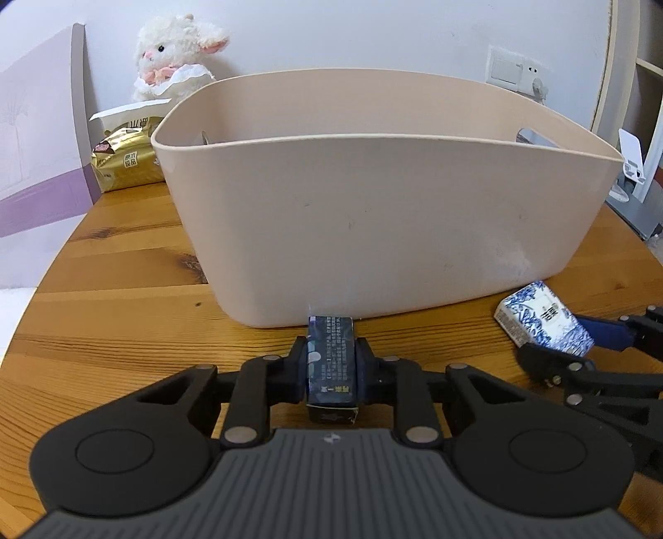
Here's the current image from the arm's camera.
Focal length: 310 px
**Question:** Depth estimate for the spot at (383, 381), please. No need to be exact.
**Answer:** The range from the camera to the spot at (383, 381) is 97 millimeters.

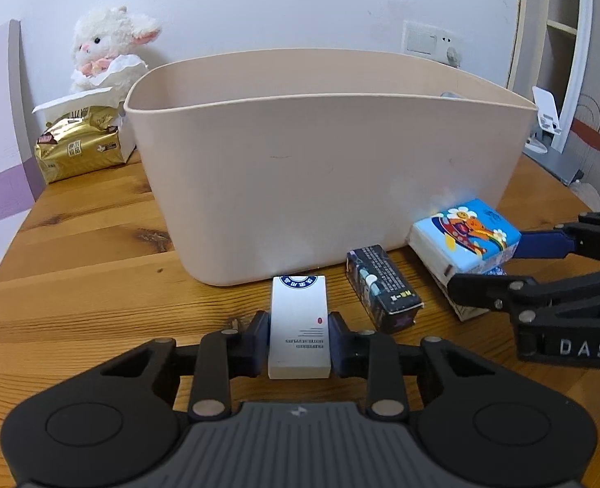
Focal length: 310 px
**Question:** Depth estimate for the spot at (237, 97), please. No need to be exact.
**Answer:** The range from the camera to the spot at (237, 97) is 282 millimeters.

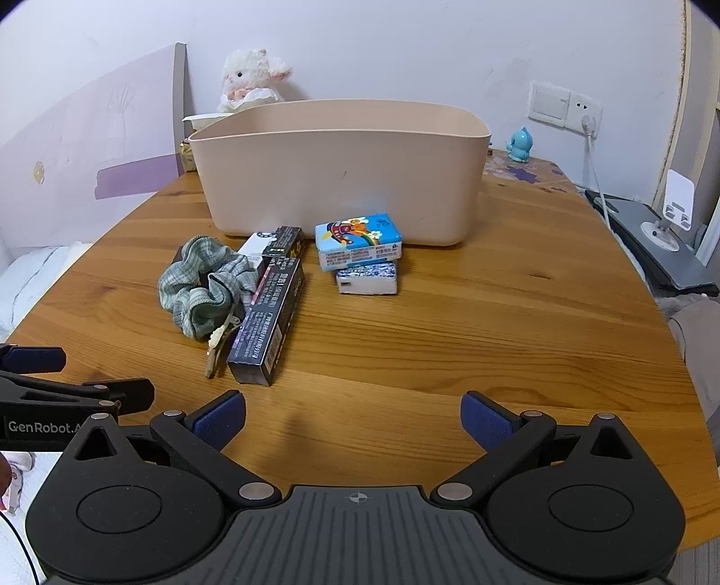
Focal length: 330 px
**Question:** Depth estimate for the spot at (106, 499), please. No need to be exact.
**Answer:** The range from the camera to the spot at (106, 499) is 43 millimeters.

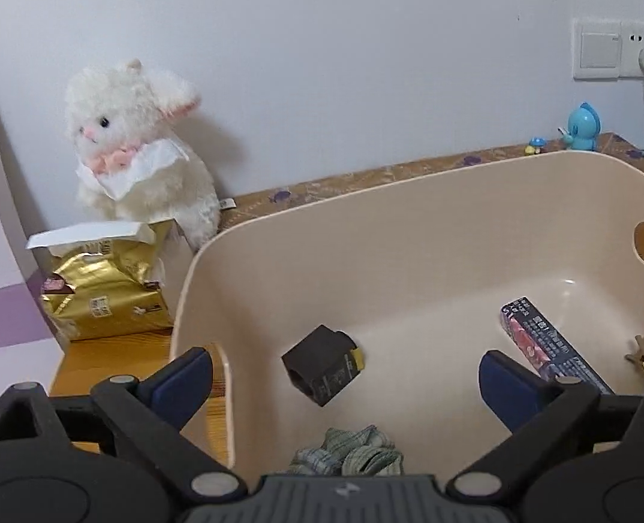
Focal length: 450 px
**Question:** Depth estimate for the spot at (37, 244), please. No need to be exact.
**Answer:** The range from the camera to the spot at (37, 244) is 359 millimeters.

